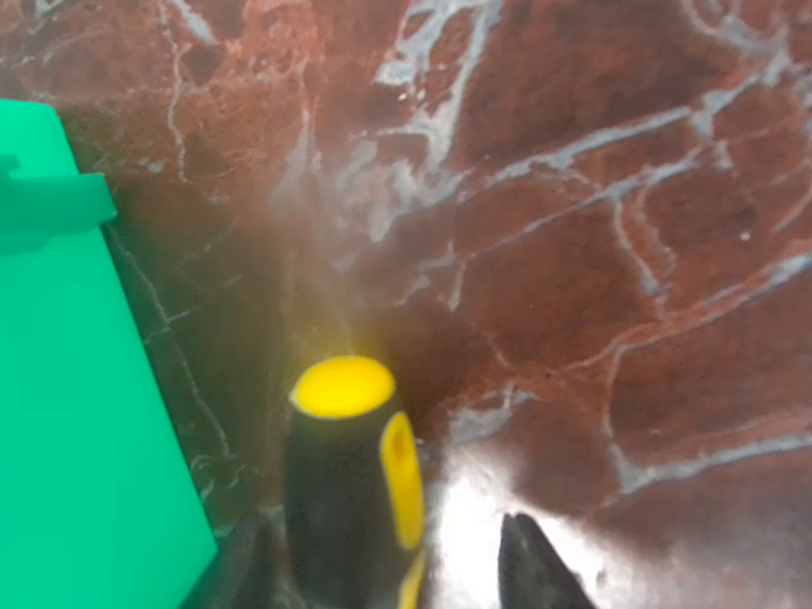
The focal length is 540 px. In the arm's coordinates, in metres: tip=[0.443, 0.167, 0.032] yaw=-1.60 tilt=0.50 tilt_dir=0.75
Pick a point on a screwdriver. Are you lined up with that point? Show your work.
Screwdriver: at (351, 495)
Spot straight below the gripper: (374, 535)
Gap right in the picture ≈ -0.002 m
Gap up in the picture ≈ 0.009 m
Picture right, in the arm's axes = (cos(yaw), sin(yaw)) = (cos(-1.60), sin(-1.60)) = (-0.029, -1.000)
Picture up, in the arm's axes = (-sin(yaw), cos(yaw)) = (1.000, -0.029)
Move = gap right × picture right + gap up × picture up = -0.002 × (-0.029, -1.000) + 0.009 × (1.000, -0.029) = (0.009, 0.002) m
Target = tip + move = (0.443, 0.167) + (0.009, 0.002) = (0.452, 0.169) m
Distance to move = √(0.009² + 0.002²) = 0.009 m
Lined up (within 0.02 m)? 0.009 < 0.02, so yes
